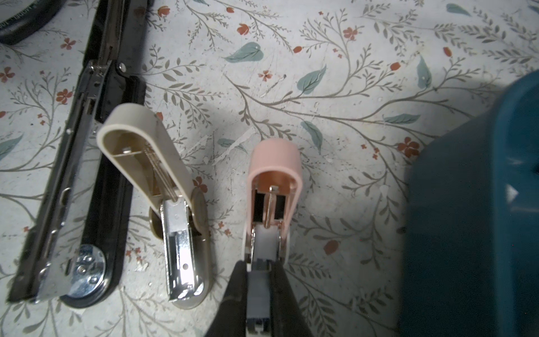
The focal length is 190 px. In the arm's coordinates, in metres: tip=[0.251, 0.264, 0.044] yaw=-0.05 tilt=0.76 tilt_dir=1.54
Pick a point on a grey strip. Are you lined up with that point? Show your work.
Grey strip: pixel (256, 291)
Where the gripper would land if lowered straight down: (258, 259)
Gap right in the image ~ 0.000 m
Gap up in the image ~ -0.003 m
Image right, in the arm's axes = (cos(yaw), sin(yaw)) = (cos(-0.05), sin(-0.05)) = (0.999, -0.050)
Image up, in the arm's axes = (-sin(yaw), cos(yaw)) = (0.050, 0.999)
Move = gap right * image right + gap up * image up = 0.000 * (0.999, -0.050) + (-0.003) * (0.050, 0.999) = (0.000, -0.003) m
Goal = tip + move = (0.251, 0.264) + (0.000, -0.003) = (0.251, 0.261) m
Length of the move = sqrt(0.000**2 + (-0.003)**2) = 0.003 m
Lined up (within 0.02 m)? 0.003 < 0.02, so yes
